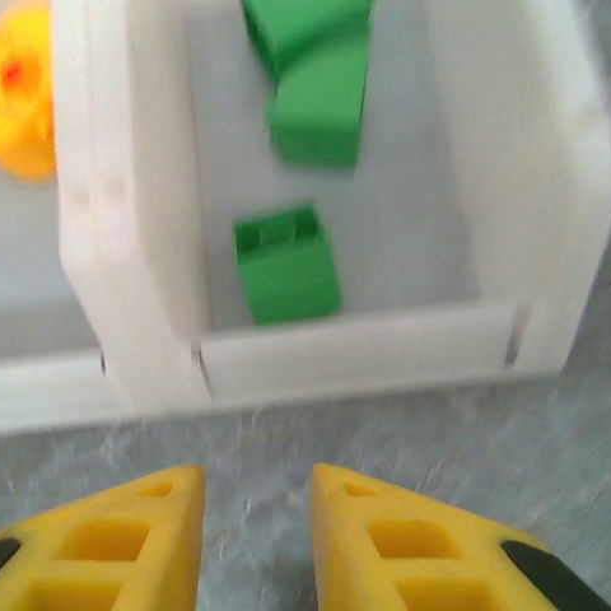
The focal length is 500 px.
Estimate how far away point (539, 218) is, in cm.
12.5
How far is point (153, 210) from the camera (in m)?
0.134
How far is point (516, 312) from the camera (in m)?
0.136
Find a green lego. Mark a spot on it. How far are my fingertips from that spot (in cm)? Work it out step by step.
Where the fingertips would meet: pixel (259, 488), depth ≈ 9.3 cm
Green lego: pixel (284, 255), depth ≈ 15.9 cm
Ahead = object depth − fingertip depth = 15.9 − 9.3 = 6.6 cm
Right of the fingertips ≈ 0.8 cm
Down from the fingertips ≈ -5.0 cm
Straight-line distance = √(ahead² + right² + down²) = √(6.6² + 0.8² + (-5.0)²) = 8.3 cm
